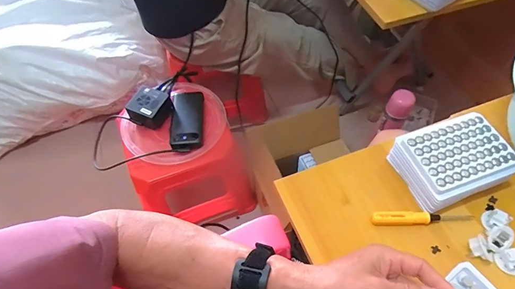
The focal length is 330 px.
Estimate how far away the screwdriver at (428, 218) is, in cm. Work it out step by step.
Edges: (370, 218), (473, 218)
True span across the line of sight ≈ 12.9 cm
Apparent span = 473 - 370 = 103 px
Distance = focal length × true span / apparent span = 330 × 12.9 / 103 = 41.3 cm
